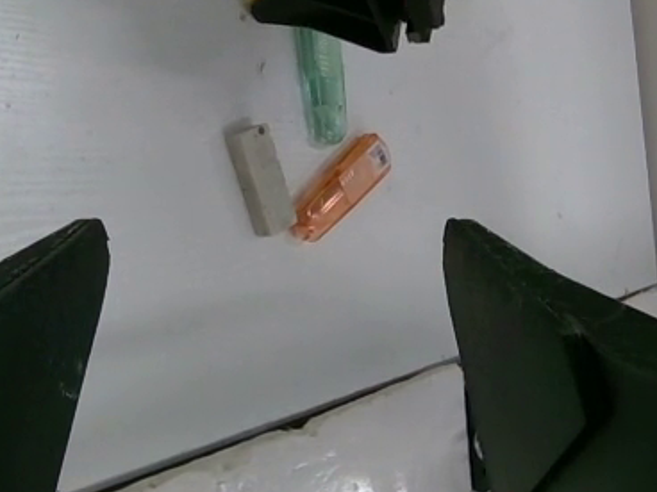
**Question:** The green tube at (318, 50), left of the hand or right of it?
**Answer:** right

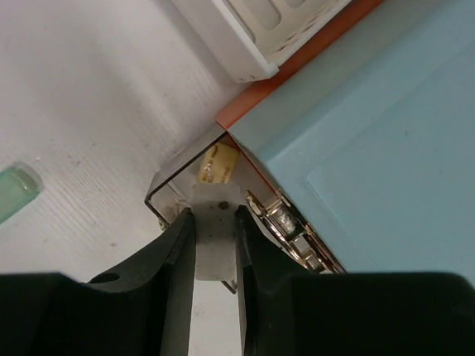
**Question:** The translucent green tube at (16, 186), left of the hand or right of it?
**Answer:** left

